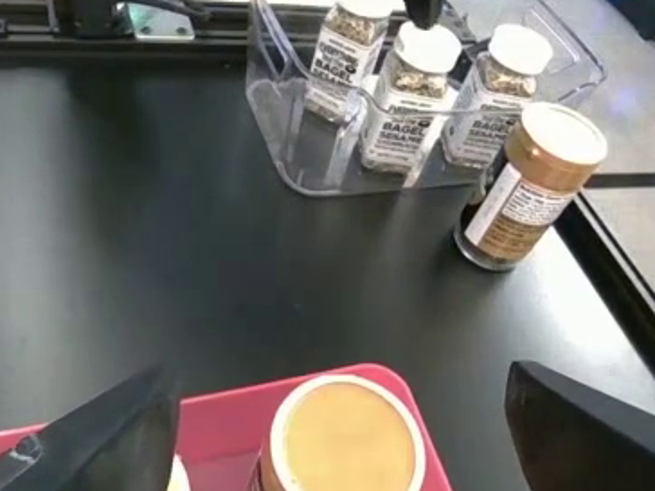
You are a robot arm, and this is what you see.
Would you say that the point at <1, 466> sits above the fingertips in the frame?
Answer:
No.
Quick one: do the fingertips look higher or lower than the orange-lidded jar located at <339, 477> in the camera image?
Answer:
In the camera image, the fingertips appear higher than the orange-lidded jar located at <339, 477>.
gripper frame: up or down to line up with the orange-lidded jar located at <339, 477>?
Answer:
It's down.
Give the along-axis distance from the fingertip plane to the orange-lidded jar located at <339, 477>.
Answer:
The orange-lidded jar located at <339, 477>: 2.9 in.
